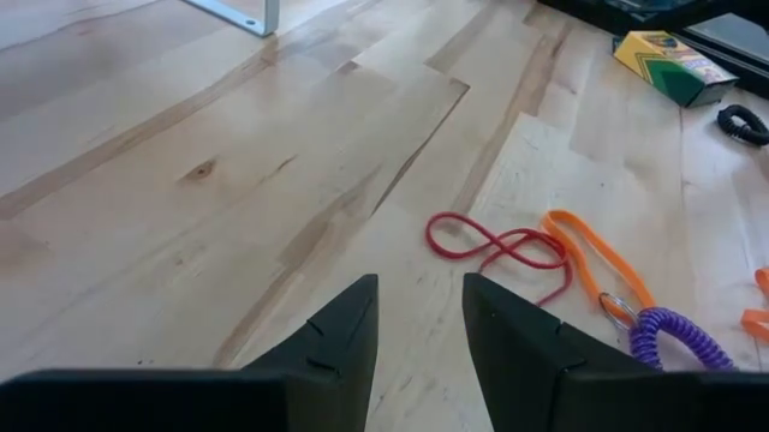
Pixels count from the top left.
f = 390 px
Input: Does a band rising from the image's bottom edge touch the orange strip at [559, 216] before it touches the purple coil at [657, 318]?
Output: no
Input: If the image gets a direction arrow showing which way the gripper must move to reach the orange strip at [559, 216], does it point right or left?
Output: right
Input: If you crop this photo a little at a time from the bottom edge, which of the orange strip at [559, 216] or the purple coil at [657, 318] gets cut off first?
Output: the purple coil
